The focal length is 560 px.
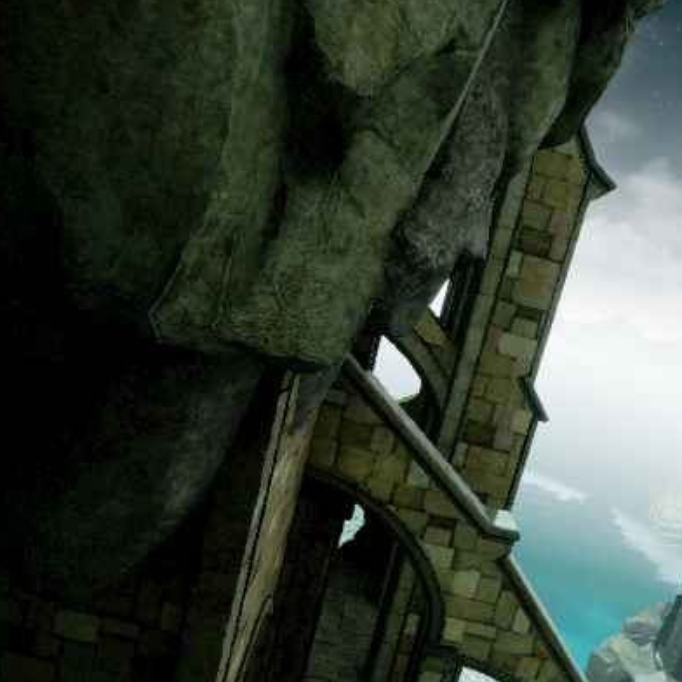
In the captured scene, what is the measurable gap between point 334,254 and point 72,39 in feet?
8.00

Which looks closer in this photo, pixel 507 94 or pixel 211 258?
pixel 211 258

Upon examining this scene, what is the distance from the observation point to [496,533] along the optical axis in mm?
10629

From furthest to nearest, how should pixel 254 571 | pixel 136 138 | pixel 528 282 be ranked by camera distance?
pixel 528 282 → pixel 254 571 → pixel 136 138

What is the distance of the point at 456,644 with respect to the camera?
11185mm

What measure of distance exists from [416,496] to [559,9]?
8.45 m

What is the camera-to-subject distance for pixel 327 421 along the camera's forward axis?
11009 millimetres

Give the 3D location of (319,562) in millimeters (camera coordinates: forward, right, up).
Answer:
(11606, -404, -4695)

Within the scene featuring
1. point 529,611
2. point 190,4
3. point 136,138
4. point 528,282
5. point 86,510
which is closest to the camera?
point 190,4

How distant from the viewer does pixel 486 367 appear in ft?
48.1

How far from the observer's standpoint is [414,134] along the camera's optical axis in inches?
220

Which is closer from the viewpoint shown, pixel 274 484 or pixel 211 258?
pixel 211 258

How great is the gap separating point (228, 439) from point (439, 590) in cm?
670

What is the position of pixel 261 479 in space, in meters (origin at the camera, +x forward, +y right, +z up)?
(7.01, -0.93, -1.74)

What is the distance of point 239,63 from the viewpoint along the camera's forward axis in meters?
4.26

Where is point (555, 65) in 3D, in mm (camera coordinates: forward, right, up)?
(7326, 2891, 3651)

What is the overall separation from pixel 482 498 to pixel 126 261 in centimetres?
1275

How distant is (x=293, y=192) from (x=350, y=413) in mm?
6442

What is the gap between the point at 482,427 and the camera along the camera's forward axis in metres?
14.8

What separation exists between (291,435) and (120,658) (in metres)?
3.62

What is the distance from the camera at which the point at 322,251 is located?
5.39m

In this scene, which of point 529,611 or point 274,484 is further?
point 529,611

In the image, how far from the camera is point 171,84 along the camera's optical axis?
4.31 metres
